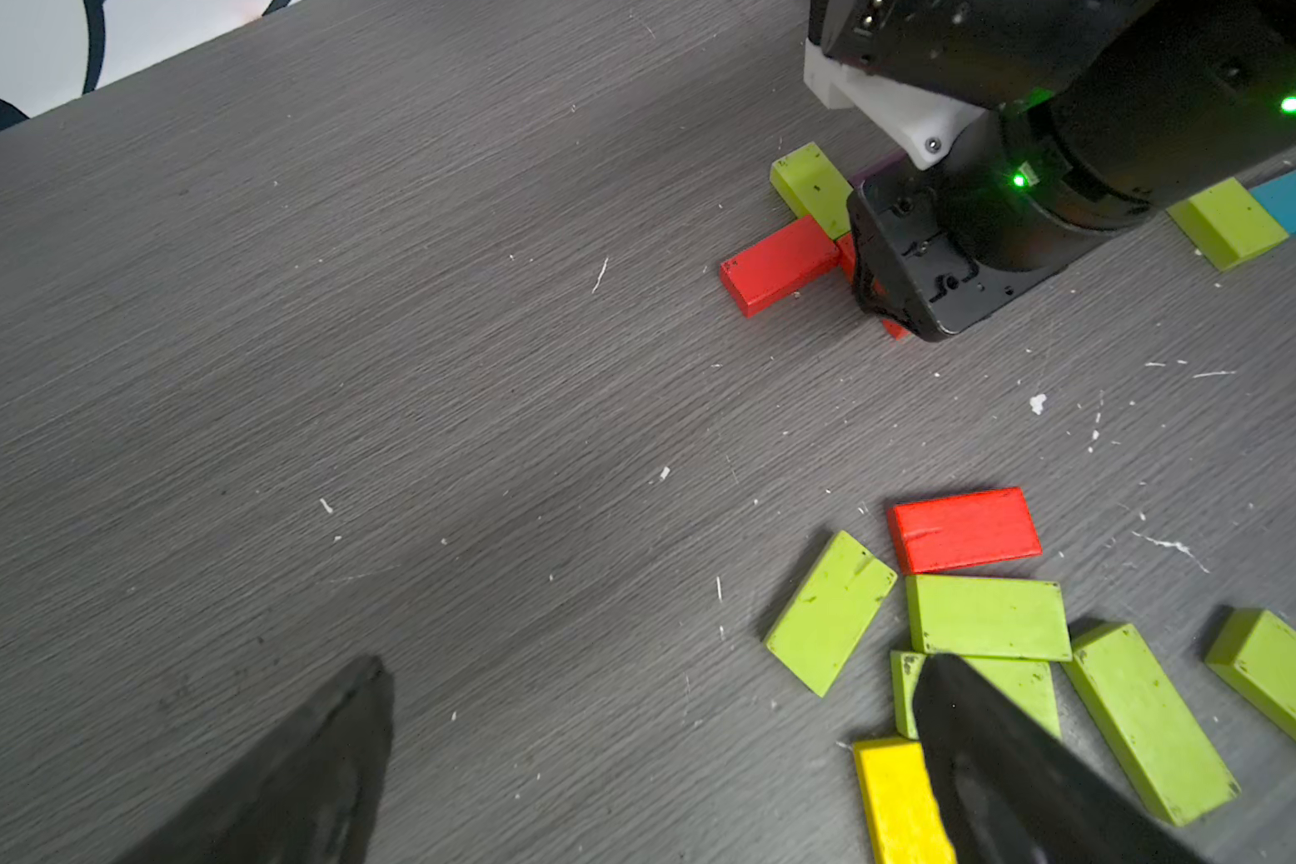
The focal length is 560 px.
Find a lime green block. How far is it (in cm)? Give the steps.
Location: (1176, 771)
Edges: (1110, 747), (1183, 700)
Size in the image = sqrt((1183 - 1110)^2 + (747 - 700)^2) = 87 px
Physical size ≈ 3.3 cm
Distance from the camera = focal length * physical size / size in the image = 560 * 3.3 / 87 = 21.2 cm
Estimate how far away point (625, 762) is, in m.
0.239
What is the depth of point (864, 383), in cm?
29.2
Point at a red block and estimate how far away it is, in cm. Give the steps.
Location: (965, 531)
Edges: (895, 542), (1031, 520)
Size in the image = sqrt((1031 - 895)^2 + (542 - 520)^2) = 138 px
Physical size ≈ 6.1 cm
Distance from the camera = focal length * physical size / size in the image = 560 * 6.1 / 138 = 24.8 cm
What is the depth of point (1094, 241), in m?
0.178
